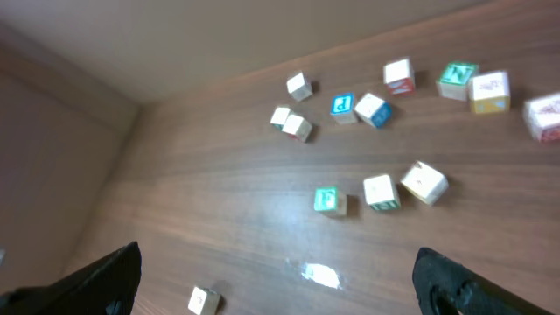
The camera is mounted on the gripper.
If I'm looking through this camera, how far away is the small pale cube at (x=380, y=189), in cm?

31.2

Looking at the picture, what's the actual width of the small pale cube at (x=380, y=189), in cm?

3.3

